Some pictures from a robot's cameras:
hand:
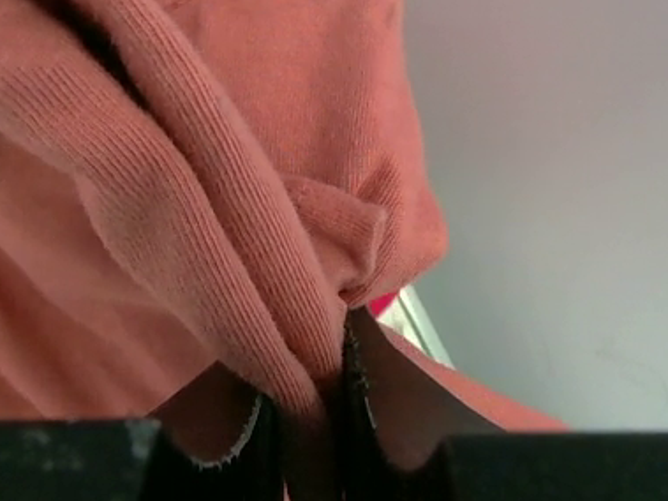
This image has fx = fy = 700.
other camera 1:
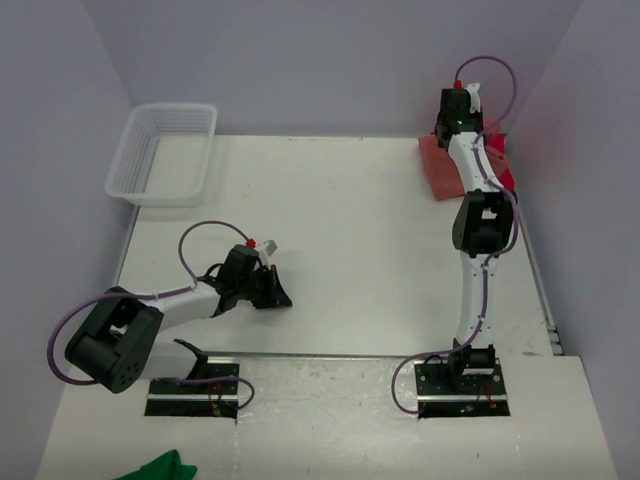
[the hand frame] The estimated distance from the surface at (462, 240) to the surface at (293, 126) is 25.7 centimetres.
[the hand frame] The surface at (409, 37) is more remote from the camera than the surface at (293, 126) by 19.8 centimetres.
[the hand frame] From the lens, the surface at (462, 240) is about 36.4 centimetres away.
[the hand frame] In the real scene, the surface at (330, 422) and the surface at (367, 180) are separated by 4.1 centimetres, point to point.
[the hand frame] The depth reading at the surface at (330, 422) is 10.3 centimetres.
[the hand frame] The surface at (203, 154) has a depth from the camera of 8.9 centimetres.
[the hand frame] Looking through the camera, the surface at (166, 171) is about 8.9 centimetres away.
